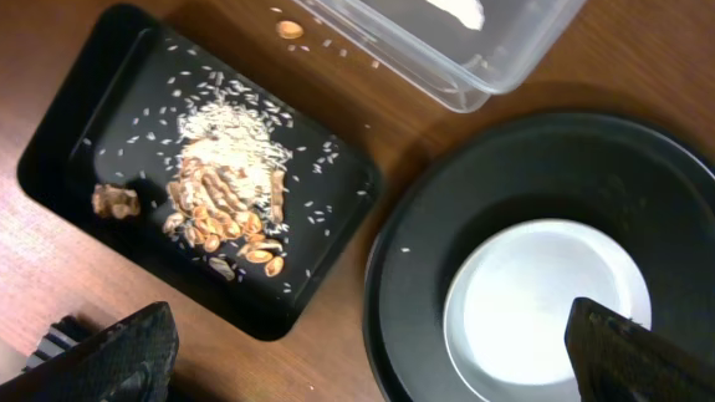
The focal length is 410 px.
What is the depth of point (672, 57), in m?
0.366
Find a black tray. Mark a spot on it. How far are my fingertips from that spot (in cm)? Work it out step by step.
Where the fingertips would meet: pixel (371, 322), depth ≈ 9.5 cm
Black tray: pixel (129, 60), depth ≈ 36.6 cm
Forward = object depth - fingertip depth = 36.6 - 9.5 = 27.1 cm
Right of the fingertips ≈ -22.4 cm
Down from the fingertips ≈ -14.2 cm
Distance = √(forward² + right² + down²) = √(27.1² + (-22.4)² + (-14.2)²) = 37.9 cm
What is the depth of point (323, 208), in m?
0.377
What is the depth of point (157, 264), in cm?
36.0
